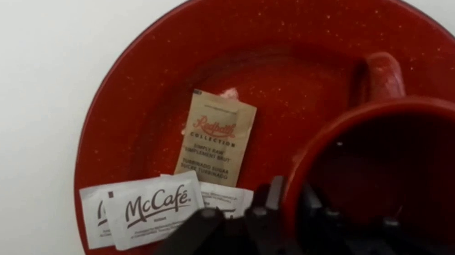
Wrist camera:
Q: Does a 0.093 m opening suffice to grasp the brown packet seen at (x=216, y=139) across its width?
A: yes
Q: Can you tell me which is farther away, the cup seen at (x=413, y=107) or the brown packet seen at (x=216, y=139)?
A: the brown packet
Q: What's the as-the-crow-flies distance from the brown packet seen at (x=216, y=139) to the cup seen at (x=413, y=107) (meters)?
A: approximately 0.122 m
